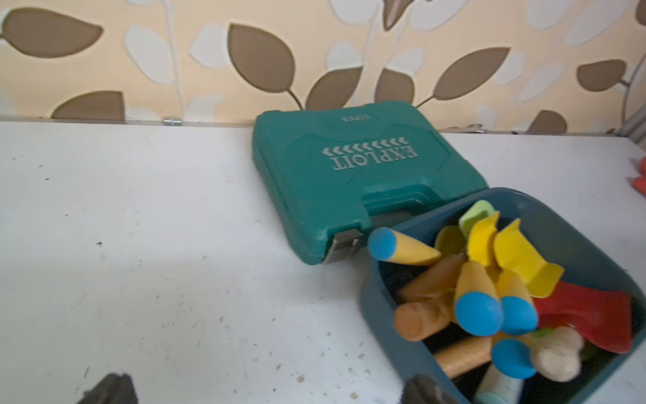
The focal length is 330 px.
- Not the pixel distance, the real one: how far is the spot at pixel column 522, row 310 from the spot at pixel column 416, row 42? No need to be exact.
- 38 cm
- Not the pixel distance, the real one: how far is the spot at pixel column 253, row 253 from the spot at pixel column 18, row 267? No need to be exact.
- 22 cm
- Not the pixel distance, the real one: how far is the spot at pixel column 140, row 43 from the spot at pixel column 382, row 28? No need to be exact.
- 32 cm
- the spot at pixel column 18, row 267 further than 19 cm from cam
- yes
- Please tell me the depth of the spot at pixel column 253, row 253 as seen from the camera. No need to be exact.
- 34 cm
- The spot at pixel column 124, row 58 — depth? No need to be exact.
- 39 cm
